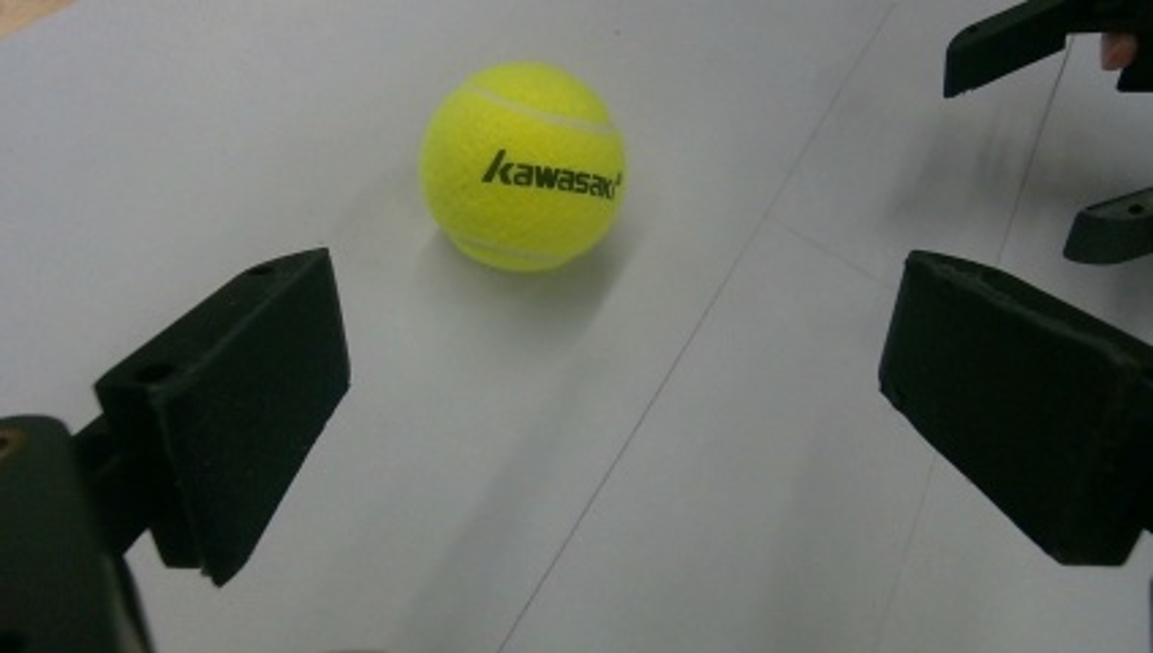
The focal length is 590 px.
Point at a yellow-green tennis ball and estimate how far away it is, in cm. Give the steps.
Location: (523, 153)
Edge pixels: (523, 63), (523, 270)
Size in pixels = 270 - 63 = 207 px
Actual size ≈ 6.2 cm
Distance = focal length × actual size / size in pixels = 590 × 6.2 / 207 = 17.7 cm
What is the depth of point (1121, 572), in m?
0.20
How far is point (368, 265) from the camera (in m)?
0.21
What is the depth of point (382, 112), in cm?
24.7
